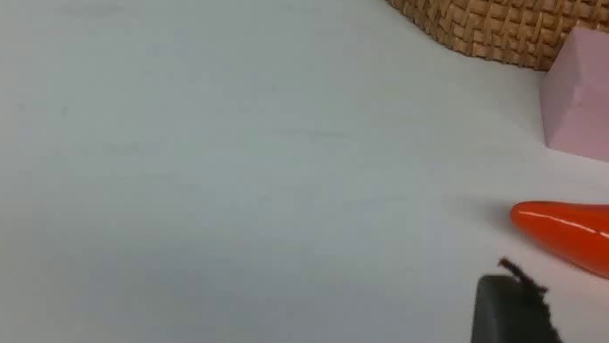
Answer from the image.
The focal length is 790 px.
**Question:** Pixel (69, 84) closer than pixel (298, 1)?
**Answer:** yep

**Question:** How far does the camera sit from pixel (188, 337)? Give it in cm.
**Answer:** Close to 22.1cm.

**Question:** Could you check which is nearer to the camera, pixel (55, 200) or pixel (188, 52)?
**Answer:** That's pixel (55, 200).

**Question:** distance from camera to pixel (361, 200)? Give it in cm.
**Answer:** Roughly 26.9cm.

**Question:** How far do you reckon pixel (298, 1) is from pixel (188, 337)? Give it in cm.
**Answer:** It comes to 17.6cm.

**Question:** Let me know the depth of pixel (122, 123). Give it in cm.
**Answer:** The camera is 27.3cm from pixel (122, 123).

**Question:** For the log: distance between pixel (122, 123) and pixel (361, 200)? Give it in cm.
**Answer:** About 8.6cm, straight-line.

